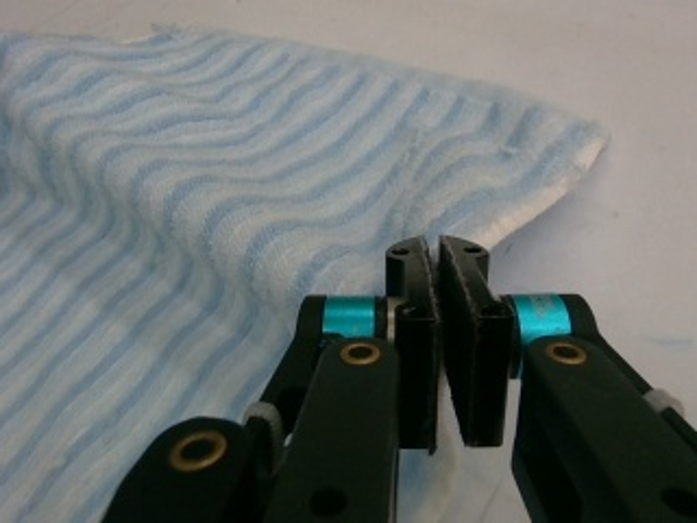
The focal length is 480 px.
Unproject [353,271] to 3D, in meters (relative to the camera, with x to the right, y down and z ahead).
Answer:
(0.002, 0.003, 0.156)

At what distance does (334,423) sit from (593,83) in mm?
206

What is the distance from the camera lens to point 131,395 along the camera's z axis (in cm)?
16.7

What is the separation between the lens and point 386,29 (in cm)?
26.0

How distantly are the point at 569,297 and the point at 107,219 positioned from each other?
19.6 centimetres

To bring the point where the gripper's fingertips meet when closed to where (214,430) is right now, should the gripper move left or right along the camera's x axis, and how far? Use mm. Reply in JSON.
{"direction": "left", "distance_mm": 33}

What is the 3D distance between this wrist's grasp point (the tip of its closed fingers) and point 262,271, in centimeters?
6.7

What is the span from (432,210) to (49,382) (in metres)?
0.151

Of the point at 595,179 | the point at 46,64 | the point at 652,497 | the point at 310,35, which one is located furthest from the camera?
the point at 310,35

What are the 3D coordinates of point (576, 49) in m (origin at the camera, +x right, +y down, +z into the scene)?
(0.108, -0.101, 0.215)

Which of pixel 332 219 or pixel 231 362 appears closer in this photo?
pixel 231 362

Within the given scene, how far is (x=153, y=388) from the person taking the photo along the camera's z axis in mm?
166

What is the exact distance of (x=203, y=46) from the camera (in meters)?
0.268

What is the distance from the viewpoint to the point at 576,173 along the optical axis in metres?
0.167

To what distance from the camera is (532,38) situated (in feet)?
0.745

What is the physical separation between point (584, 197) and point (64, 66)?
229 millimetres

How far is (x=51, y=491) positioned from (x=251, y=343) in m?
0.075

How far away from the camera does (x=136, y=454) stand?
0.154 metres

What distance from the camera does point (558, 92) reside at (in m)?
0.202

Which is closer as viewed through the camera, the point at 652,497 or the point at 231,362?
the point at 652,497

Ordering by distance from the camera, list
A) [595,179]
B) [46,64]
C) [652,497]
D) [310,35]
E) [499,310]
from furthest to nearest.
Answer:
[310,35] → [46,64] → [595,179] → [499,310] → [652,497]

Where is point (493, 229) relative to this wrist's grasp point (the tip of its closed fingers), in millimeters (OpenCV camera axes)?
(31, -17, 42)

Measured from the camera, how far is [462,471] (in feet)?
0.389

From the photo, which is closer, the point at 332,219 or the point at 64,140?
the point at 332,219

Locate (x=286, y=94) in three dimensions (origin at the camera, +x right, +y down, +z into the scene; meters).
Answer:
(-0.029, -0.080, 0.230)

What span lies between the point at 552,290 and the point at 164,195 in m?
0.147

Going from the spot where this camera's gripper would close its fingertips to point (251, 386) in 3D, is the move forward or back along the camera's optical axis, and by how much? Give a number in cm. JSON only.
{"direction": "forward", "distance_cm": 3.5}
